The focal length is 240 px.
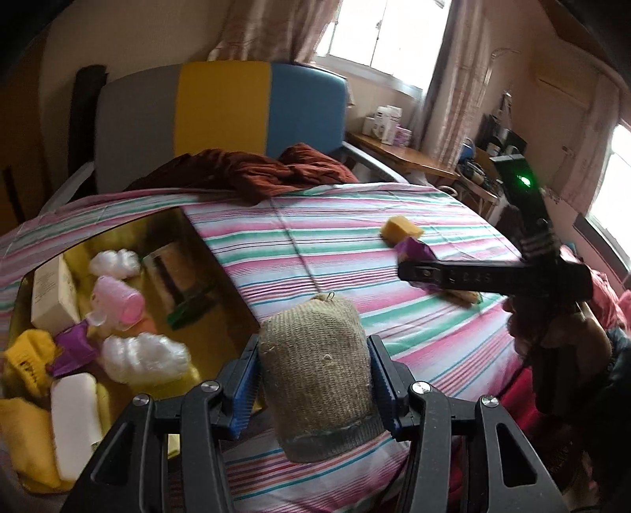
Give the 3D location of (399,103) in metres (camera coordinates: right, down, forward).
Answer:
(0.591, -1.191, 1.278)

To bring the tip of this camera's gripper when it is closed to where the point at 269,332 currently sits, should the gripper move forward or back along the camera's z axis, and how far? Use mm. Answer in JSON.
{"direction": "back", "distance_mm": 29}

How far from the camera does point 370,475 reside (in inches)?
5.83

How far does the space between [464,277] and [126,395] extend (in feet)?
0.970

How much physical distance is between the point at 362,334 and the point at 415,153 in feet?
5.162

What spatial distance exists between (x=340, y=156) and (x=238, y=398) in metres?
1.185

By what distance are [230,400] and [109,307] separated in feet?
0.695

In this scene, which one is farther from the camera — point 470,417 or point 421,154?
point 421,154

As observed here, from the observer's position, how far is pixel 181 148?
2.484ft

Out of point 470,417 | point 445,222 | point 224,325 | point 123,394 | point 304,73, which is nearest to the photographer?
point 470,417

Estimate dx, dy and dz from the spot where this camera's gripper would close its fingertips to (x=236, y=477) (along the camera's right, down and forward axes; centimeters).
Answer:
(-5.9, 12.0, 0.1)

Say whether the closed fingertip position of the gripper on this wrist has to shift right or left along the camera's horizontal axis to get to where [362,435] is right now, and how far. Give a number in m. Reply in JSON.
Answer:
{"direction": "right", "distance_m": 0.020}

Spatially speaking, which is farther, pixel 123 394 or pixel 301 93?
pixel 301 93

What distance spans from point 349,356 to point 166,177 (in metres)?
0.581

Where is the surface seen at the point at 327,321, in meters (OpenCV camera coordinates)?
(0.006, 0.019, 0.101)

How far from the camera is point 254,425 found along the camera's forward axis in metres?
0.166

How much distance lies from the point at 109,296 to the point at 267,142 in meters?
0.916

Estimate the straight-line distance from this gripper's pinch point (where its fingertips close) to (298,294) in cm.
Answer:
15.4

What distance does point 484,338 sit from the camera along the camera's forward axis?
0.934 feet

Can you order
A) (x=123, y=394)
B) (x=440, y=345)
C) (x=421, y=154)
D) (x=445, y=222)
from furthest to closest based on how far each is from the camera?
(x=421, y=154) → (x=445, y=222) → (x=440, y=345) → (x=123, y=394)

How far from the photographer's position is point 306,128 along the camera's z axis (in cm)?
92.5

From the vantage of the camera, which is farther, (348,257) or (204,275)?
(348,257)

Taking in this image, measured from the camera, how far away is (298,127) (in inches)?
35.75

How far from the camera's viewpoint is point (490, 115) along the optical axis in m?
1.535

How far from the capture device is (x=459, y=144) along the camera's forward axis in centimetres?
134.8

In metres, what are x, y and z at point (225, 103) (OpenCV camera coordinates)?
(-0.347, -0.680, 0.733)

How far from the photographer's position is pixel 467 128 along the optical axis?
126.9 centimetres
